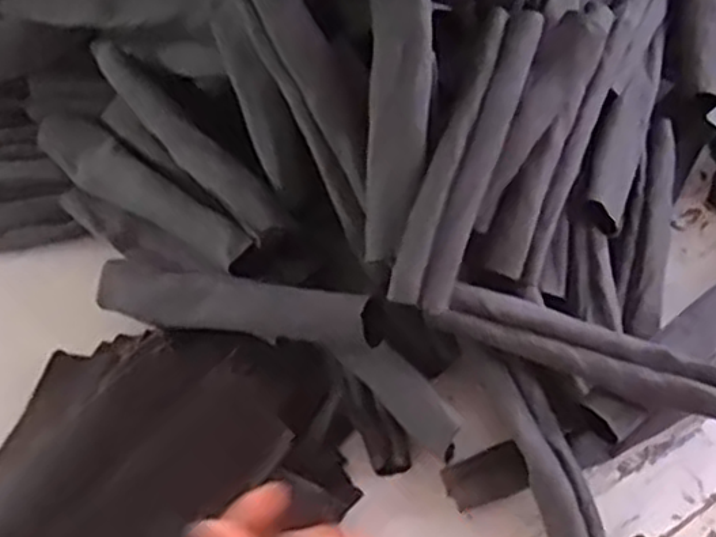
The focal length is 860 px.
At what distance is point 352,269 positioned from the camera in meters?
0.55

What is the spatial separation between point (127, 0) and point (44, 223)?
158mm

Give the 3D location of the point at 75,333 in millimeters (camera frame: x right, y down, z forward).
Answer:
(-176, 43, 596)

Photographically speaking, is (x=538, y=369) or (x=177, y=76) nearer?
(x=538, y=369)

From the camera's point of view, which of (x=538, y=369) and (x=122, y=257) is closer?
(x=538, y=369)

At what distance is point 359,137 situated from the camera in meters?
0.53

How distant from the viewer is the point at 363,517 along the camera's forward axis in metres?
0.52

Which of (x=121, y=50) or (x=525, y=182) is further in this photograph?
(x=121, y=50)

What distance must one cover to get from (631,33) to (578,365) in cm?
23.0

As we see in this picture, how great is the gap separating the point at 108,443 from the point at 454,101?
27.9 centimetres

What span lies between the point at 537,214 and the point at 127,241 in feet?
0.89

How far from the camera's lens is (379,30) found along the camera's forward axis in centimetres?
49.8

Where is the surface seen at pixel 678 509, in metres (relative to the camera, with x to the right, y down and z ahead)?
(0.199, 0.150, 0.503)

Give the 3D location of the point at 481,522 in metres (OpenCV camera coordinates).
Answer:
(0.075, 0.153, 0.504)

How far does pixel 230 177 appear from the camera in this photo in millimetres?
567

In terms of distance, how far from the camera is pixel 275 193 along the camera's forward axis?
0.56m

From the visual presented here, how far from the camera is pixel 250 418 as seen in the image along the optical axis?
51.8cm

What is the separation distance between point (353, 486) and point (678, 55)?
0.37 meters

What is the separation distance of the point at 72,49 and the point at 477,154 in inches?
11.95

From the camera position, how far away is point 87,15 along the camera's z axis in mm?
605

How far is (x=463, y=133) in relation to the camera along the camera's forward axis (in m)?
0.49
